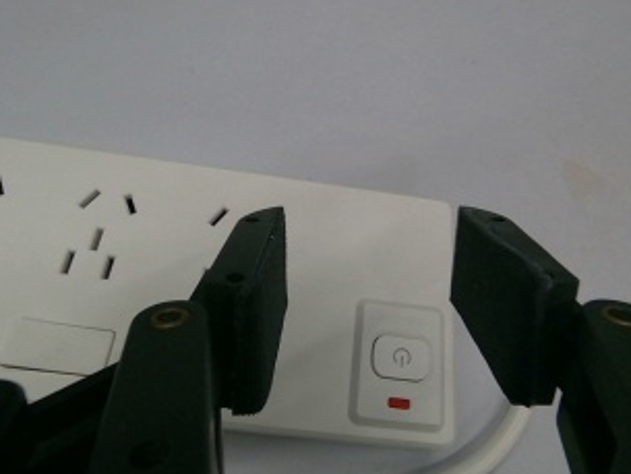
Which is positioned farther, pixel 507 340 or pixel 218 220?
pixel 218 220

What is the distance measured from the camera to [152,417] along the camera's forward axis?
0.056 m

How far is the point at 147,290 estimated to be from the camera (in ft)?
0.475

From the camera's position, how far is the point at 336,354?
139 mm

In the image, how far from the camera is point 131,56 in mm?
214

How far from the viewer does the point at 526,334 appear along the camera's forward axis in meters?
0.080

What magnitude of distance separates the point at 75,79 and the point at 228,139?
2.97 inches

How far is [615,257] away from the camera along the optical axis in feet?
0.609

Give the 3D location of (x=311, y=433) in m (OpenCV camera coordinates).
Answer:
(-0.001, 0.058, 0.131)

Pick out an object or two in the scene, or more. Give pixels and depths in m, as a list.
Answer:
- power button (400, 357): 0.138 m
- white power strip (129, 292): 0.144 m

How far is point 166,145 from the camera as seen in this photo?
196 millimetres

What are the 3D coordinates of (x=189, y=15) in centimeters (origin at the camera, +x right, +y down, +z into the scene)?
(-6.2, -11.0, 22.6)

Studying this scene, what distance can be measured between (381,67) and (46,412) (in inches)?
7.94

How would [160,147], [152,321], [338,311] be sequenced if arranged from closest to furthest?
[152,321] → [338,311] → [160,147]

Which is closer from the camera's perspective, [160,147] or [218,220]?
[218,220]

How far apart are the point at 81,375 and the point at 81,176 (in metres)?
0.068

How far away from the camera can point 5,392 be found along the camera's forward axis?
6.3 centimetres

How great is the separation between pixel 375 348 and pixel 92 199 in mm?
107
